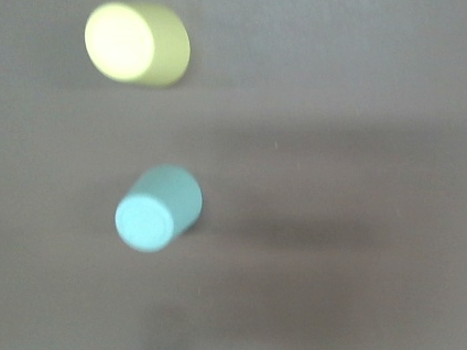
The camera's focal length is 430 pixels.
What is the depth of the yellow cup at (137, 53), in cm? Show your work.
Real span: about 6.4 cm
Edge pixels: (137, 2), (137, 83)
Apparent span = 83 - 2 = 81 px
Depth = focal length * real span / apparent span = 430 * 6.4 / 81 = 34.0 cm
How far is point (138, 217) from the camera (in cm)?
39.3
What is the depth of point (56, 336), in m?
0.549
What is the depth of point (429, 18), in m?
0.401
